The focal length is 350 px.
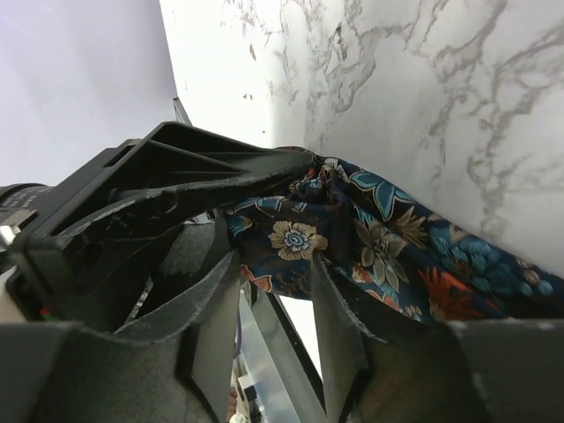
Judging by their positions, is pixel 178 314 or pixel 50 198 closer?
pixel 178 314

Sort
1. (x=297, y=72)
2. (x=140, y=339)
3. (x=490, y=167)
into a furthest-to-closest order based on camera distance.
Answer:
(x=297, y=72), (x=490, y=167), (x=140, y=339)

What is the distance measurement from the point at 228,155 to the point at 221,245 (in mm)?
47

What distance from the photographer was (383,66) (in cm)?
11.5

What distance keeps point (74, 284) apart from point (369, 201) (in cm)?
10.6

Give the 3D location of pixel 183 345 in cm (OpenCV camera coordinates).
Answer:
(-1.7, 2.4, 6.2)

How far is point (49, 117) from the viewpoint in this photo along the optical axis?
22.39 inches

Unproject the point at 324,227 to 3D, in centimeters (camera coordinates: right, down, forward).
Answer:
(1.8, 0.6, 14.1)

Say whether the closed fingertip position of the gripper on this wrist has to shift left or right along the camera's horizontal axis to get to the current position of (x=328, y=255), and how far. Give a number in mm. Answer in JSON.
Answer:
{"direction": "right", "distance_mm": 22}

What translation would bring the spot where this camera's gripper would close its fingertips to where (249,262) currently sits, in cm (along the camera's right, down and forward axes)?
(-1.3, 0.3, 1.5)

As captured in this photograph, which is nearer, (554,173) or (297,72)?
(554,173)

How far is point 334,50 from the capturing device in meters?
0.138

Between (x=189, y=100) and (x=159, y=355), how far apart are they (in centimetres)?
47.8

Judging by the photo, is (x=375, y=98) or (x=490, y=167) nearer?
(x=490, y=167)

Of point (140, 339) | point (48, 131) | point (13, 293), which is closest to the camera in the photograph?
point (140, 339)

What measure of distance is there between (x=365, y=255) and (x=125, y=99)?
59.6 cm

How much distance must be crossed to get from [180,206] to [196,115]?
1.182 ft

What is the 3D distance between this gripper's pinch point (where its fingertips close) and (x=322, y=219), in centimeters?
2.8

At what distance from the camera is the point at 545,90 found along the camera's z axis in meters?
0.073

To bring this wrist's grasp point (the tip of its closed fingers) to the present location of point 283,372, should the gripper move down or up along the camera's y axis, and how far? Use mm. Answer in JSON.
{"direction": "down", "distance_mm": 174}

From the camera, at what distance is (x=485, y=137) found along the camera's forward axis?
0.089 meters

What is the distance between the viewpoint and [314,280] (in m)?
0.137

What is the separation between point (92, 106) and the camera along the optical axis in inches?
23.15

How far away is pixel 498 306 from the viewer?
0.299 feet

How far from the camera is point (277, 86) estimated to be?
20.0cm

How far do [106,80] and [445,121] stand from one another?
2.005ft

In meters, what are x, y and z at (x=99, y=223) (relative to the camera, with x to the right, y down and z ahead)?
(-0.059, 0.004, 0.111)
